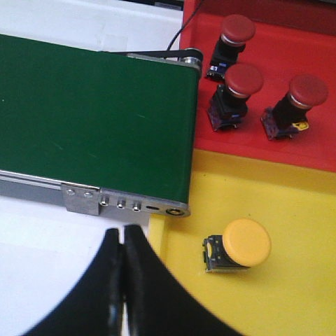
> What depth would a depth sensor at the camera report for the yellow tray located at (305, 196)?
37.4cm.
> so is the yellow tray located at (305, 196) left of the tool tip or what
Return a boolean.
False
